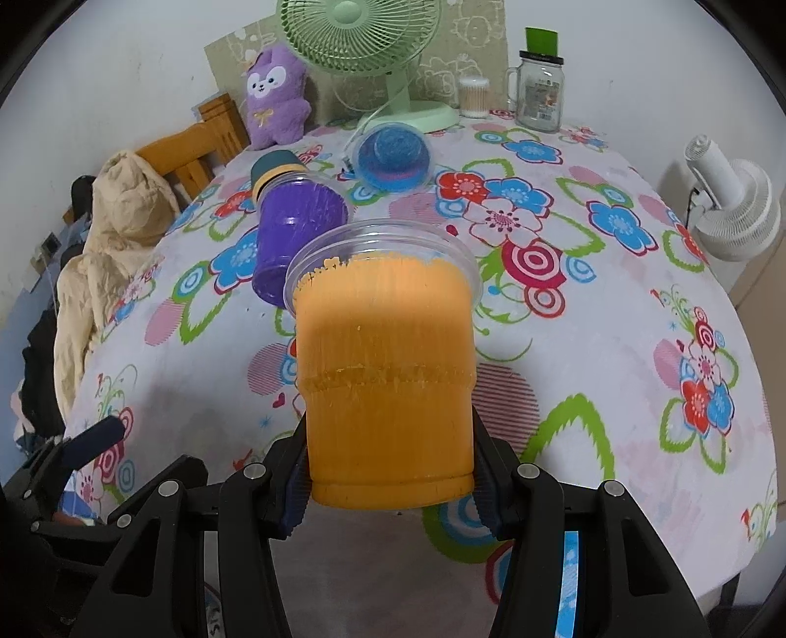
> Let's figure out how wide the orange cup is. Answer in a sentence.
It's about 57 millimetres across.
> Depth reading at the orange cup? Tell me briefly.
Approximately 80 millimetres.
